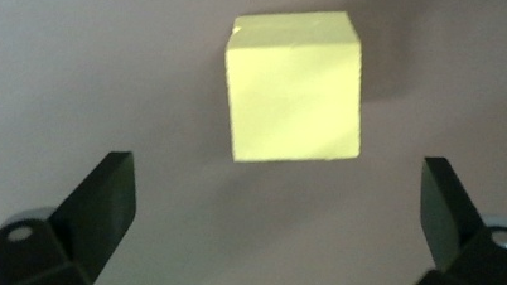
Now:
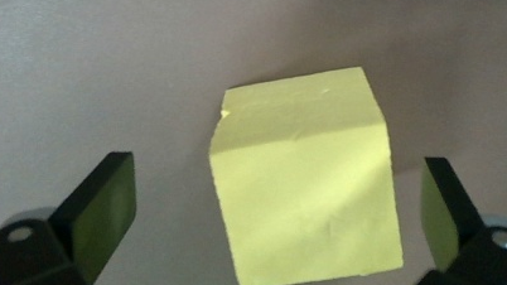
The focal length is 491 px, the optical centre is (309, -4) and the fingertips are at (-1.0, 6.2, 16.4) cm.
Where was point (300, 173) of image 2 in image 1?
[292, 73]
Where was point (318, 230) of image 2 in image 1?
[299, 119]
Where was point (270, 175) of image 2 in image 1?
[269, 72]
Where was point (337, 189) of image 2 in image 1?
[317, 89]
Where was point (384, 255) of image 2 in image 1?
[345, 146]
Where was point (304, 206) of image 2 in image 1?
[291, 99]
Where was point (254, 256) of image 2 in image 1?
[248, 134]
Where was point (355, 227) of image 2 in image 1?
[326, 120]
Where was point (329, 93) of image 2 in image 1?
[320, 24]
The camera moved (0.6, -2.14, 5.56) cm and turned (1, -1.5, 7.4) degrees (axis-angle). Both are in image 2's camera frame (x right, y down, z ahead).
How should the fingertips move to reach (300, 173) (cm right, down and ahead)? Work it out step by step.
In image 1: (292, 73)
Lens distortion: small
With the camera's turn undone = (292, 73) rotated by (-1, 1.5, -7.4) degrees = (315, 82)
Shift in y = 82 - 173 = -91 px
Pixels from centre = 82 - (-4) = 86 px
Depth = (focal length × move down - pixels from centre × move ahead) / shift = (491 × (-2.14) - 86 × 5.56) / (-91) = (-1050.74 - 478.16) / (-91) = -1528.9 / (-91) = 16.8 cm
Right of the camera = (x - centre x) × depth / focal length = (300 - 309) × 16.8 / 491 = -0.3 cm
Down from the camera = (y - centre y) × depth / focal length = (173 - (-4)) × 16.8 / 491 = 6.1 cm
Offset = (right, down, depth) - fingertips = (-0.3, 6.1, 16.8) - (-1.0, 6.2, 16.4) = (0.7, -0.1, 0.4) cm
Is that point where the fingertips would close? yes
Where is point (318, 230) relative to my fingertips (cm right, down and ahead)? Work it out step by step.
In image 1: (299, 119)
Lens distortion: small
With the camera's turn undone = (299, 119) rotated by (-1, 1.5, -7.4) degrees = (328, 128)
Shift in y = 128 - 230 = -102 px
Pixels from centre = 128 - (-4) = 132 px
Depth = (focal length × move down - pixels from centre × move ahead) / shift = (491 × (-2.14) - 132 × 5.56) / (-102) = (-1050.74 - 733.92) / (-102) = -1784.66 / (-102) = 17.5 cm
Right of the camera = (x - centre x) × depth / focal length = (318 - 309) × 17.5 / 491 = 0.3 cm
Down from the camera = (y - centre y) × depth / focal length = (230 - (-4)) × 17.5 / 491 = 8.3 cm
Offset = (right, down, depth) - fingertips = (0.3, 8.3, 17.5) - (-1.0, 6.2, 16.4) = (1.3, 2.1, 1.1) cm
Is that point where the fingertips would close? no
